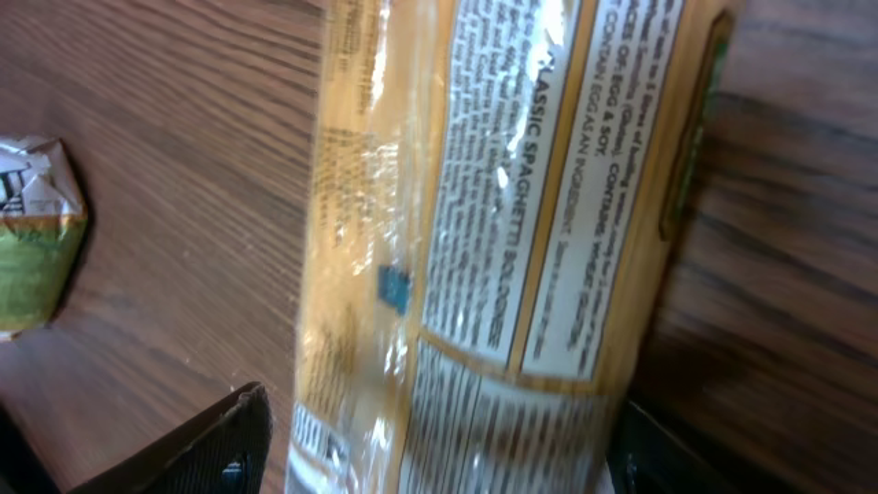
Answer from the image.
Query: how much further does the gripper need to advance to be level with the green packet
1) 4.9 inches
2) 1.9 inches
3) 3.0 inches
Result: 1) 4.9 inches
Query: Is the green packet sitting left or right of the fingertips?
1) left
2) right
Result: 1) left
